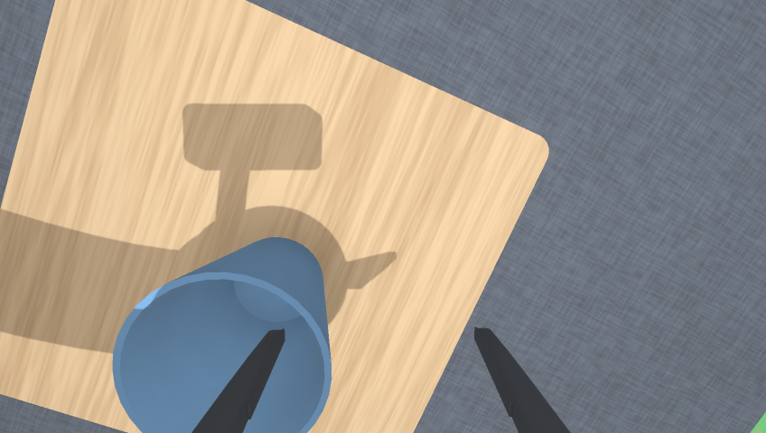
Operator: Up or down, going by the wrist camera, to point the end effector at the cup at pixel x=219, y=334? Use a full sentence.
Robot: For the fingers to point right at the cup at pixel x=219, y=334, the wrist-cam view says move down.
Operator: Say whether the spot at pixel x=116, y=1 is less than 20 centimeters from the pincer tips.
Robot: Nope
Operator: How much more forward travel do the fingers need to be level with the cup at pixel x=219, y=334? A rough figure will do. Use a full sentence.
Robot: Ignoring sideways offset, the cup at pixel x=219, y=334 is ahead of the fingertips along the gripper's axis by 8 centimeters.
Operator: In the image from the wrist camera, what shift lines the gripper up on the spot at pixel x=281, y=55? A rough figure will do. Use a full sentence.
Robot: Relative to where the gripper currently aims, the spot at pixel x=281, y=55 lies 6 centimeters left and 12 centimeters up.
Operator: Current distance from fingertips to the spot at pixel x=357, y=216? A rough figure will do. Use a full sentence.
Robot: The Euclidean distance from the gripper fingertips to the spot at pixel x=357, y=216 is 13 centimeters.
